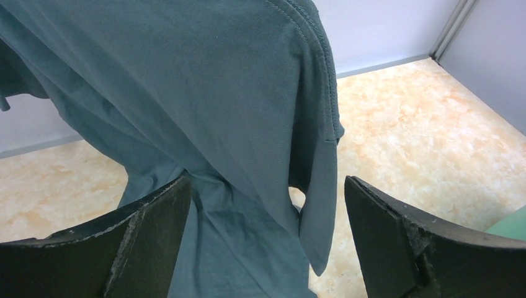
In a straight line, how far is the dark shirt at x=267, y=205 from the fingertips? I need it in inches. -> 6.8 in
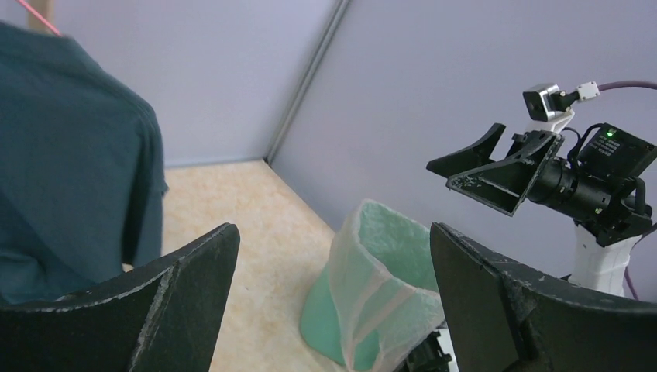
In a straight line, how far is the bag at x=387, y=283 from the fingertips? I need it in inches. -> 15.8 in
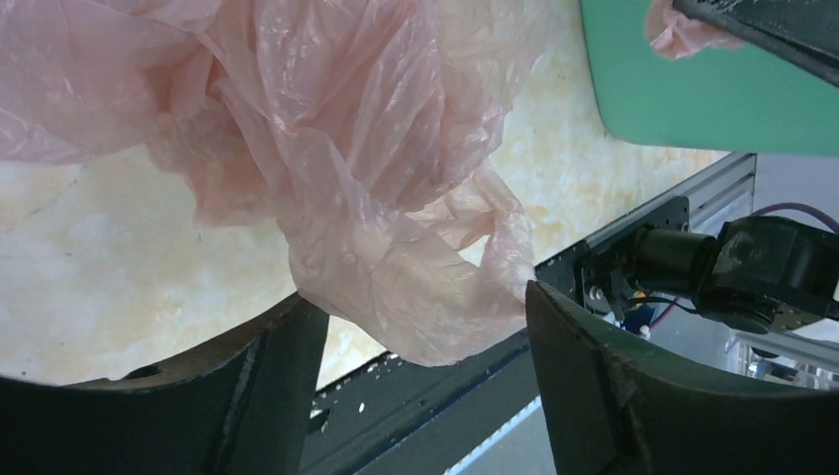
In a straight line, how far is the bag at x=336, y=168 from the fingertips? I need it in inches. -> 2.2 in
